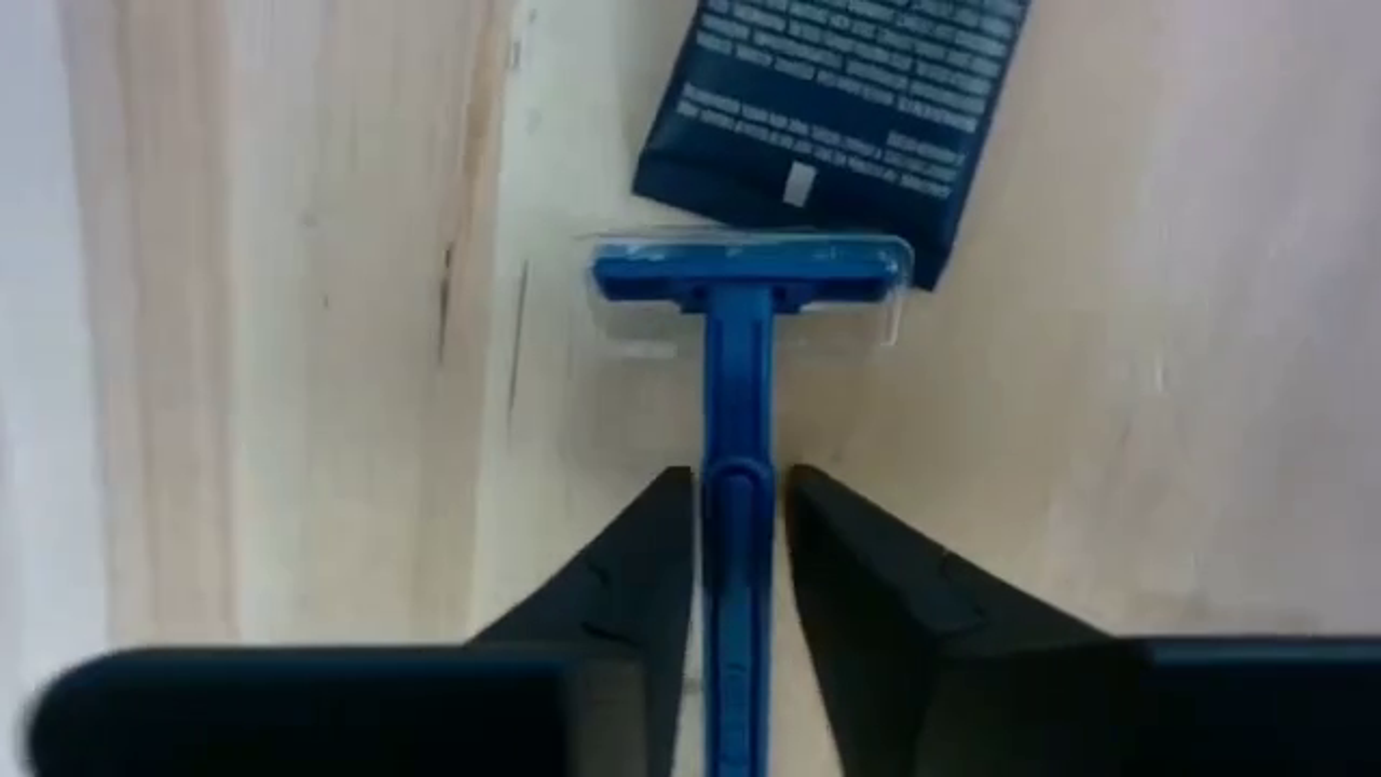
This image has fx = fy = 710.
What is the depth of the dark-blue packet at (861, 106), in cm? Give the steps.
Physical size ≈ 4.0 cm
Endpoints: (682, 48), (981, 146)
Apparent size = √((981 - 682)² + (146 - 48)²) = 315 px
Depth = focal length · physical size / apparent size = 710 · 4.0 / 315 = 9.0 cm
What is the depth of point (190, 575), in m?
0.13
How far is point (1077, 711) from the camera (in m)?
0.04
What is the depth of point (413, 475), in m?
0.12
